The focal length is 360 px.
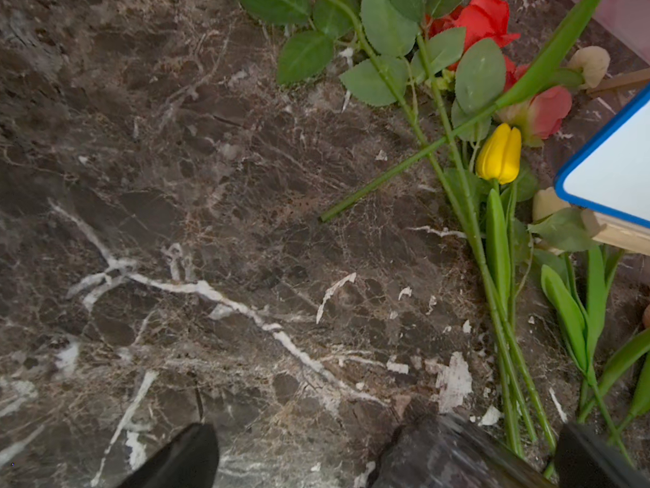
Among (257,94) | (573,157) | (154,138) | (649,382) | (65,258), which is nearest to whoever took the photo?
(573,157)

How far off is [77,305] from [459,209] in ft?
0.835

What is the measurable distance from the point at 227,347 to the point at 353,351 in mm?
81

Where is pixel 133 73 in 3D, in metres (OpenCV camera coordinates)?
(-0.114, -0.099, 0.243)

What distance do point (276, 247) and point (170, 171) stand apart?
76 millimetres

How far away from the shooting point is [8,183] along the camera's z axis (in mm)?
219

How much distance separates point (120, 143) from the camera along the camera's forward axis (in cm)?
23.5

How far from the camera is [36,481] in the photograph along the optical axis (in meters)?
0.203

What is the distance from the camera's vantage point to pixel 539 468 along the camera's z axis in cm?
27.5

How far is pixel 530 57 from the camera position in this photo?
1.140ft

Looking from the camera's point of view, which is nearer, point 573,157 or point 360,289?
point 573,157

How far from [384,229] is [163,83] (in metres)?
0.170

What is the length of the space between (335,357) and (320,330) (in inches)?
0.79

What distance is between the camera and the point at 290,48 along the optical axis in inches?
10.62

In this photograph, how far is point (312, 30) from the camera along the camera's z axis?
0.277 meters

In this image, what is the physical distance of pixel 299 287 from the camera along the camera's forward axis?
0.249m

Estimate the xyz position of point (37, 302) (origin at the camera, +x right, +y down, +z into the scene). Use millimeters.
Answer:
(-145, 28, 214)

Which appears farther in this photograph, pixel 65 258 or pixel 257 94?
pixel 257 94

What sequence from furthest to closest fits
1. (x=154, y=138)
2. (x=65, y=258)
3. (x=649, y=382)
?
(x=649, y=382) → (x=154, y=138) → (x=65, y=258)

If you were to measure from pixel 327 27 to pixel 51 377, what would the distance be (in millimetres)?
268

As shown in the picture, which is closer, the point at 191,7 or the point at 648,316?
the point at 191,7

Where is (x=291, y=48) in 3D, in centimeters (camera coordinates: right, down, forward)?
(-2.2, -13.4, 27.0)

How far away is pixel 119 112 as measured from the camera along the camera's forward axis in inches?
9.36
